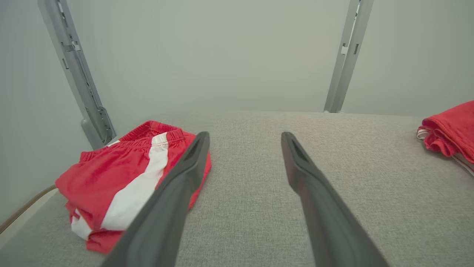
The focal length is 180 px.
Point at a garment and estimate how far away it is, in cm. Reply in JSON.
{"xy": [107, 184], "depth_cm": 19.2}
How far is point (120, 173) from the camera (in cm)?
21.4
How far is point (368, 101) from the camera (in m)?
0.722
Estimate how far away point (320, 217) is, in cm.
6.2
